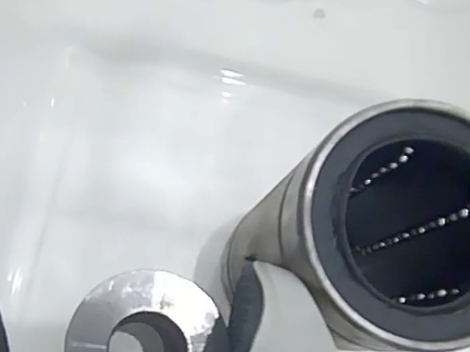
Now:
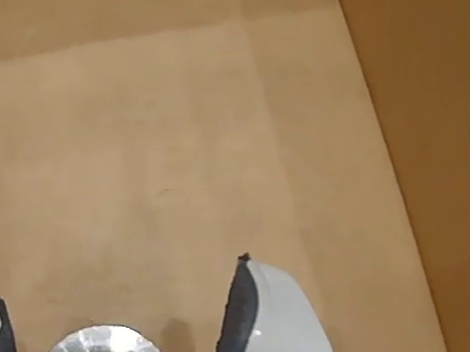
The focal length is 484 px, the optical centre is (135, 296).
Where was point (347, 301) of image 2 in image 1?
out of view
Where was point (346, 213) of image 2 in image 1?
out of view
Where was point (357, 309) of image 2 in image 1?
out of view
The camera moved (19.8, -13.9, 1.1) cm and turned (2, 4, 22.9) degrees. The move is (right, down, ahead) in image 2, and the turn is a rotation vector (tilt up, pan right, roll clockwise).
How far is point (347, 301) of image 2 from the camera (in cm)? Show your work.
Same point in image 1: out of view, so can't triangulate
Depth by eye ≈ 17.7 cm
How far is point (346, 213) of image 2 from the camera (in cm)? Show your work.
Same point in image 1: out of view, so can't triangulate
Depth by eye ≈ 18.2 cm
